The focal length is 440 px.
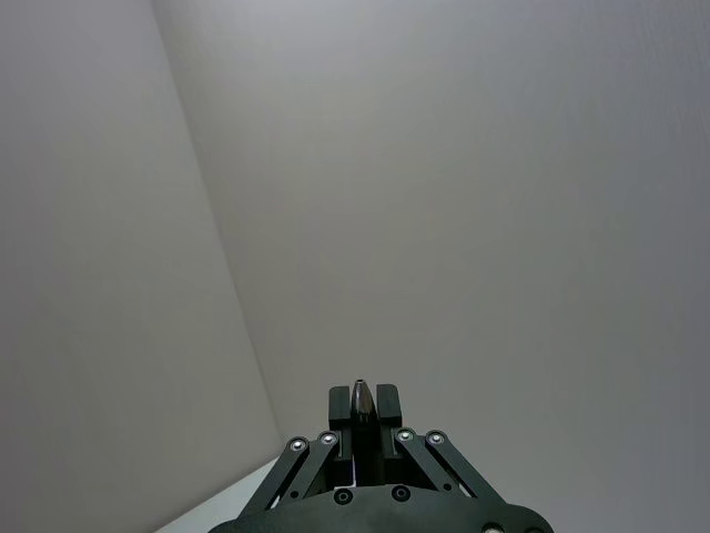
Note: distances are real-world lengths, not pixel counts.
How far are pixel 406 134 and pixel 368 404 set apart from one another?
0.35 meters

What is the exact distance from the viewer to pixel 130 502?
2.270 ft

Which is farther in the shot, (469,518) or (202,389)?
(202,389)

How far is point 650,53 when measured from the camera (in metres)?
0.28

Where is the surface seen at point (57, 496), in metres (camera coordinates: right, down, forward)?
(-0.428, 0.335, 0.630)

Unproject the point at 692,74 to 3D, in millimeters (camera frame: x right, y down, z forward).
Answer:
(209, -117, 265)

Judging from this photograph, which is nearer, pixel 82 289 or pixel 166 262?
pixel 82 289

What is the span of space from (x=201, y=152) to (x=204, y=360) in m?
0.39

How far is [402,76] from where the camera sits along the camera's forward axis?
43.2 cm

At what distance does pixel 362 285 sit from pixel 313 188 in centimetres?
14.9

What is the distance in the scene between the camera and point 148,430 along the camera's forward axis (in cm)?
72.2

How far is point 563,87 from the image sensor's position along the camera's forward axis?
0.32 metres

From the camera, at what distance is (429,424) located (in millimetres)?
529

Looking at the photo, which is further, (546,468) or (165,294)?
(165,294)

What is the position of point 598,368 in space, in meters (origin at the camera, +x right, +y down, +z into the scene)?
(0.203, 0.083, 0.356)

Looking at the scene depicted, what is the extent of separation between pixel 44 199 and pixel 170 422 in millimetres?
412

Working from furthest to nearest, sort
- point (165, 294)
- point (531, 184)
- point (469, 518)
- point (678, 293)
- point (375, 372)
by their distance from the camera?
point (165, 294), point (375, 372), point (531, 184), point (678, 293), point (469, 518)

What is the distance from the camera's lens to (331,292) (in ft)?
2.04

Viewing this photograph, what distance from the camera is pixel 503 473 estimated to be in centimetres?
46.2

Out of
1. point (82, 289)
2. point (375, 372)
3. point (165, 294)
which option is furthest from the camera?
point (165, 294)

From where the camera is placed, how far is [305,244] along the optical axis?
64.1 centimetres

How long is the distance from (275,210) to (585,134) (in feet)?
1.52

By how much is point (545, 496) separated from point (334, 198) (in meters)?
0.40
